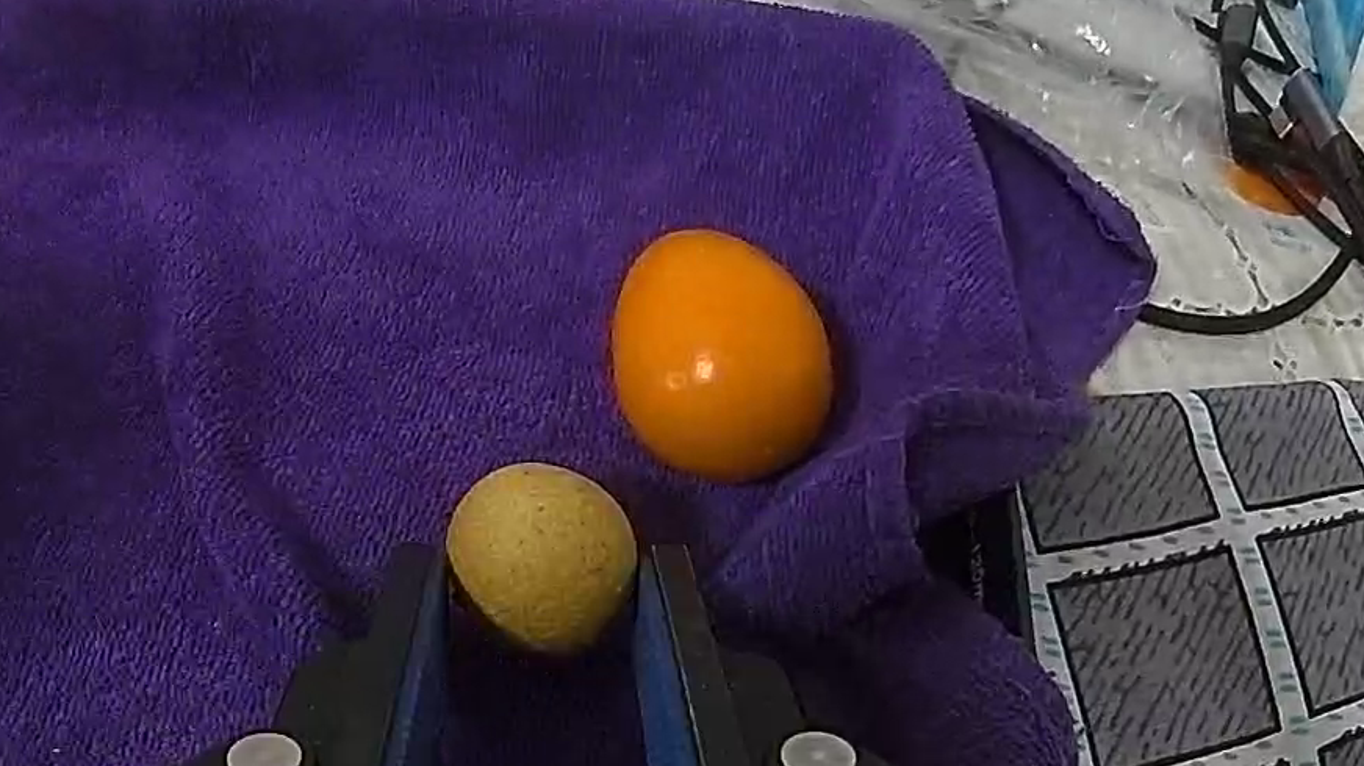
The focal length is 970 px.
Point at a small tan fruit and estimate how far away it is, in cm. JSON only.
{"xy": [542, 552], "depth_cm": 10.9}
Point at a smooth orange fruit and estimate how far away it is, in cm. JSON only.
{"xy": [721, 354], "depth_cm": 12.9}
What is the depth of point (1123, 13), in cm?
22.7
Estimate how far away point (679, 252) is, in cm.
14.0
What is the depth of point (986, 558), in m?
0.105
